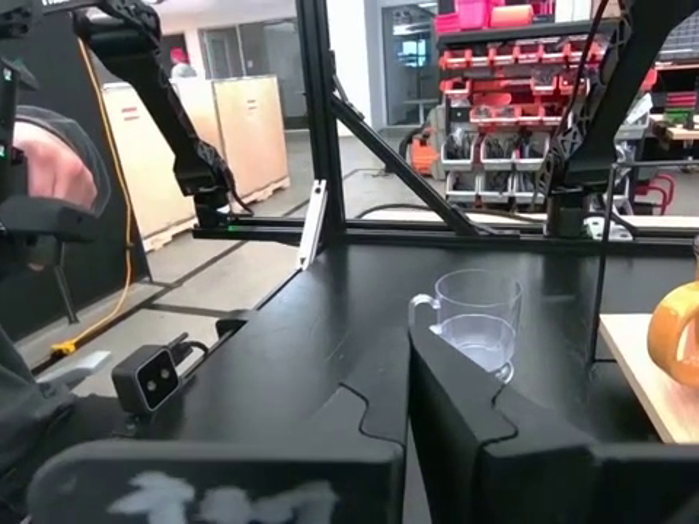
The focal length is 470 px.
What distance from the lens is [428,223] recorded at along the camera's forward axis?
29.94 inches

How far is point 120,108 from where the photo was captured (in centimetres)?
291.4

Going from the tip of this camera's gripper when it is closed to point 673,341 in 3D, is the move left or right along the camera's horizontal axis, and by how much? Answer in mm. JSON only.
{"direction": "right", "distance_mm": 180}

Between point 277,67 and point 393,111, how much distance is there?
118.9cm

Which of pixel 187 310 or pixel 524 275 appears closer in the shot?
pixel 524 275

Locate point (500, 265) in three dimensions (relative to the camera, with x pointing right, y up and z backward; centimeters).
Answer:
(20.2, -0.5, -62.7)

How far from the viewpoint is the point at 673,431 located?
0.907 ft

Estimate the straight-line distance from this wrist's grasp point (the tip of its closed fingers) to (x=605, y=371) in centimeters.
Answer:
37.3

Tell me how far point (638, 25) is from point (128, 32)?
0.547 m

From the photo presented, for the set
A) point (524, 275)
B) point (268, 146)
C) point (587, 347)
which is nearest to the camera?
point (587, 347)

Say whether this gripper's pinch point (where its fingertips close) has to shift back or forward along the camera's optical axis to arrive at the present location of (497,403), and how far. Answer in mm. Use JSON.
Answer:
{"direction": "back", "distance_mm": 42}

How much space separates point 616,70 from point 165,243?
3.406 m

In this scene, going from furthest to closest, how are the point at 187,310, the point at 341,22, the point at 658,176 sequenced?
the point at 341,22, the point at 658,176, the point at 187,310

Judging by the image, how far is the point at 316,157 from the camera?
0.731 meters

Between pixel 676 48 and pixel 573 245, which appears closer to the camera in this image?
pixel 573 245

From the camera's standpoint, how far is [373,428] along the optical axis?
6.1cm

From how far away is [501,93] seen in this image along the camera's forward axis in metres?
2.212

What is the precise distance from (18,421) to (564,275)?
0.755 m

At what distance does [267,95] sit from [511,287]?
3820 millimetres

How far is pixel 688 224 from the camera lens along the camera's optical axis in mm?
690

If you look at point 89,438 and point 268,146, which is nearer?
point 89,438

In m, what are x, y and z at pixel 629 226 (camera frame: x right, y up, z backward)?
(0.394, 0.050, -0.653)

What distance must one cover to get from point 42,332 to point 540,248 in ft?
8.348

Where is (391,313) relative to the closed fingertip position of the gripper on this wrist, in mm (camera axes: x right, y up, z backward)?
(34, -40, -427)

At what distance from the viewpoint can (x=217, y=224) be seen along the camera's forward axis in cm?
86.1

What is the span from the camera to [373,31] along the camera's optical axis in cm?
443.0

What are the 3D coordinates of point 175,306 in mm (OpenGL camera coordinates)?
(-954, -244, -2607)
